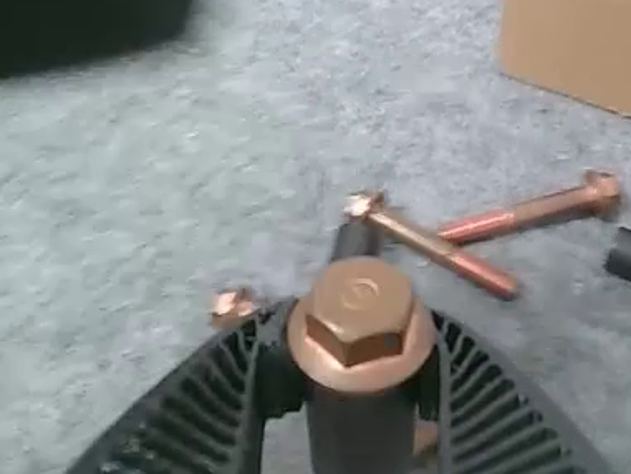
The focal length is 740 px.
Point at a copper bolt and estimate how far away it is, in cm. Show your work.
Location: (595, 198)
Edge pixels: (449, 222), (619, 189)
Apparent size = √((619 − 449)² + (222 − 189)²) = 173 px
Real size ≈ 7.0 cm
Depth = focal length × real size ÷ apparent size = 740 × 7.0 ÷ 173 = 29.9 cm
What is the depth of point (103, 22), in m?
0.102
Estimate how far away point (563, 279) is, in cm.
29.2
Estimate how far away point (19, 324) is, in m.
0.288
